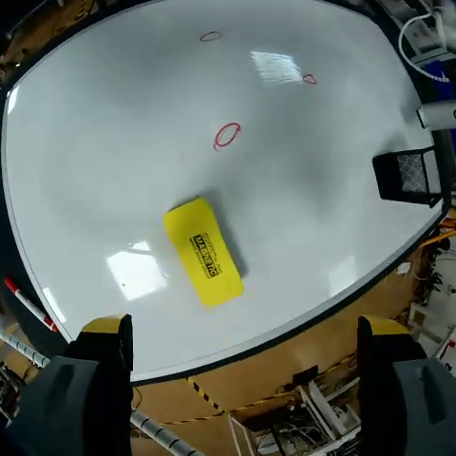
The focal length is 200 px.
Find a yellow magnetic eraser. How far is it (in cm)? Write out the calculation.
Location: (190, 225)
Endpoints: (182, 205), (226, 301)
Apparent span = sqrt((226 - 182)^2 + (301 - 205)^2) = 106 px
Real span: about 10.8 cm
Depth = focal length * real span / apparent span = 200 * 10.8 / 106 = 20.4 cm
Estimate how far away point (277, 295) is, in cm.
24.9
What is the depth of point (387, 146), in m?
0.260
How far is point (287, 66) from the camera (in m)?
0.201
